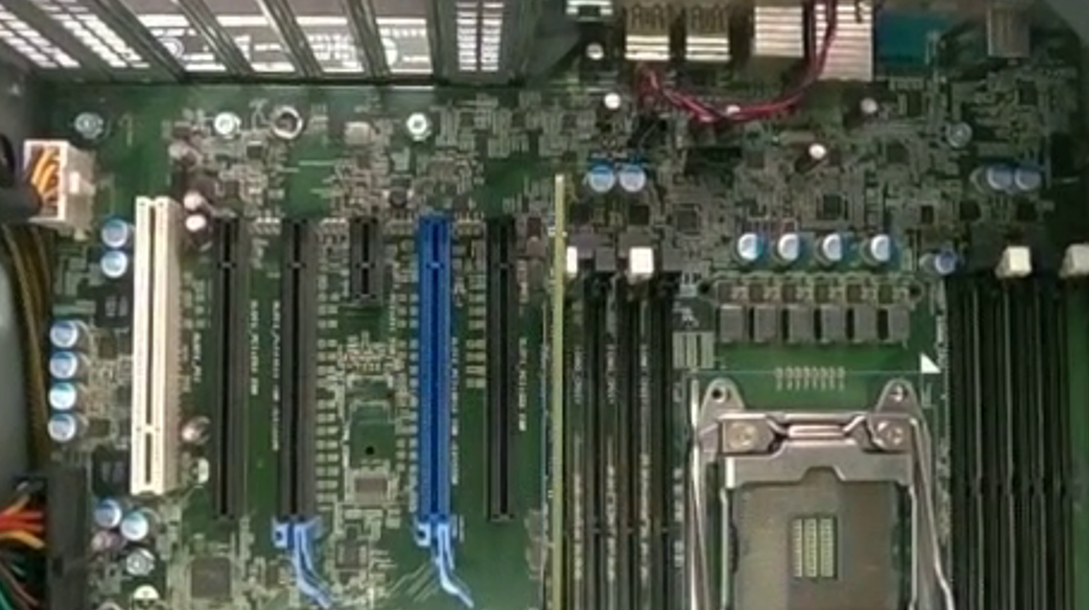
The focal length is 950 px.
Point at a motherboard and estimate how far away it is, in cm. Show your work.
Pixel: (439, 374)
Edges: (66, 459), (1088, 435)
Size in pixels = sqrt((1088 - 66)^2 + (459 - 435)^2) = 1022 px
Actual size ≈ 31.3 cm
Depth = focal length * actual size / size in pixels = 950 * 31.3 / 1022 = 29.1 cm
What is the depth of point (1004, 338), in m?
0.29
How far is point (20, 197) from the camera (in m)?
0.24
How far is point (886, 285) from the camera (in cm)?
29.3
